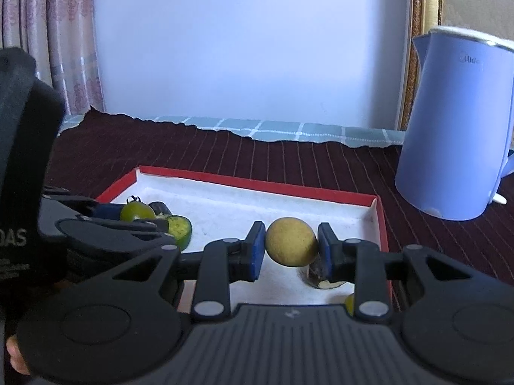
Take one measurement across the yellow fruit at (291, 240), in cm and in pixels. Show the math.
Physical size ~ 2.4 cm
Edge pixels: (291, 217), (291, 266)
Apparent size = 266 - 217 = 49 px
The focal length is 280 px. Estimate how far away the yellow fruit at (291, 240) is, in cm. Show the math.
Distance = focal length * physical size / apparent size = 280 * 2.4 / 49 = 13.7 cm
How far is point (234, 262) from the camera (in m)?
0.094
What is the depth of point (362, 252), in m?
0.087
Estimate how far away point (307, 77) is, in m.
0.791
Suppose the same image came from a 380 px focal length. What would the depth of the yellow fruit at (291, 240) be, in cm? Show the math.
Distance = focal length * physical size / apparent size = 380 * 2.4 / 49 = 18.6 cm
